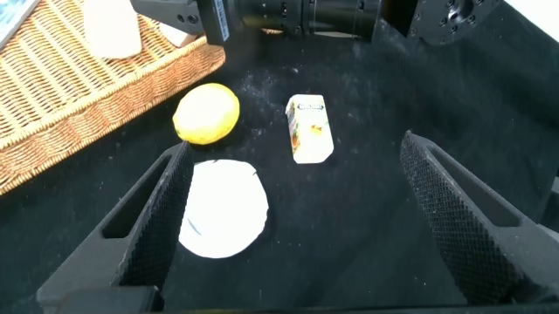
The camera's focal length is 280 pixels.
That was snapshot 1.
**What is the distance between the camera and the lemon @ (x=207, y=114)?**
Looks like 314 mm.

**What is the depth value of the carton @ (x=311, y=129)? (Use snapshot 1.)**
Roughly 343 mm.

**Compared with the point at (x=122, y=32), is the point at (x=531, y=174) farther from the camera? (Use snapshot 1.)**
Yep

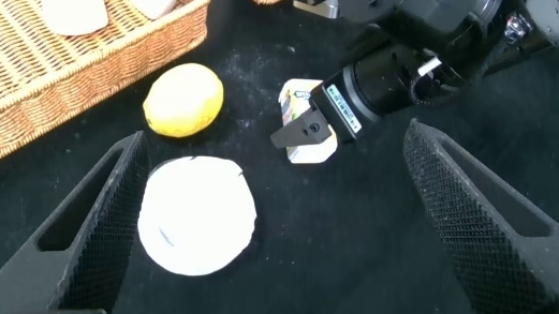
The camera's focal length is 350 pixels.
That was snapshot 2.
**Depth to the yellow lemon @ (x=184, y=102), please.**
Around 310 mm.

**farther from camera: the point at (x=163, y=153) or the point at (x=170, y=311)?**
The point at (x=163, y=153) is deeper.

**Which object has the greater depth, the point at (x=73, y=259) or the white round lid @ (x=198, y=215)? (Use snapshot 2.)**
The white round lid @ (x=198, y=215) lies farther out.

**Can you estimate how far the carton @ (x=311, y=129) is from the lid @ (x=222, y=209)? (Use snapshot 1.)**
It's about 141 mm.

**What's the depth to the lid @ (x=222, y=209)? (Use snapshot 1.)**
The camera is 301 mm from the lid @ (x=222, y=209).

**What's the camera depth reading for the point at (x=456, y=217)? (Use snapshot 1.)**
About 86 mm from the camera.

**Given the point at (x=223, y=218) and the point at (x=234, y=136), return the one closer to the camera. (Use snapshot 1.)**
the point at (x=223, y=218)

